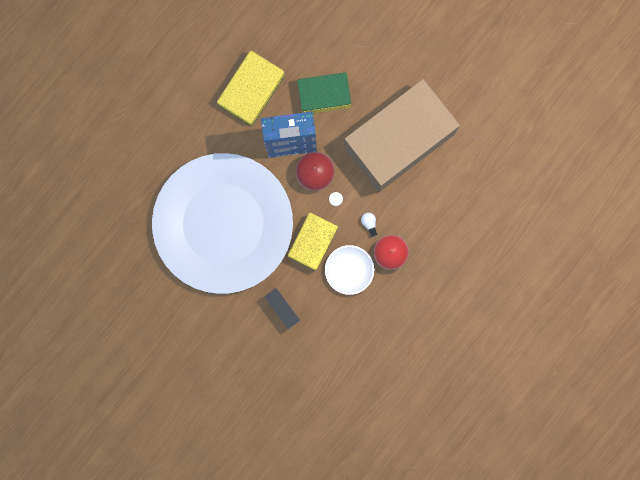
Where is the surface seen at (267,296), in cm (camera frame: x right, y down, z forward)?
(-9.2, 9.9, 206.6)

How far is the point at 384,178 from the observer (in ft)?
6.629

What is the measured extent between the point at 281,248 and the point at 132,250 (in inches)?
10.54

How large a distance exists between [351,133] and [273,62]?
22.3 cm

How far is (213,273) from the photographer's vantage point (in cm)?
209.1

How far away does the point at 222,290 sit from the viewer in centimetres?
208.1

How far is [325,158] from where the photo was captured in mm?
2066

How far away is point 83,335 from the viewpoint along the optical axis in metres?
2.094

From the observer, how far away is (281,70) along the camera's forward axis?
82.71 inches

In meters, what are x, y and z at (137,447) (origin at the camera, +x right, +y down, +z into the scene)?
(-0.322, 0.366, 2.075)

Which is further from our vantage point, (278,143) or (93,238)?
(93,238)

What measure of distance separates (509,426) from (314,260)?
451 mm

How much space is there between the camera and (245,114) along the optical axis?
82.46 inches

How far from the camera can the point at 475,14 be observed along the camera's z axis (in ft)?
7.017

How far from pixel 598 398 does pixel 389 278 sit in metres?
0.424
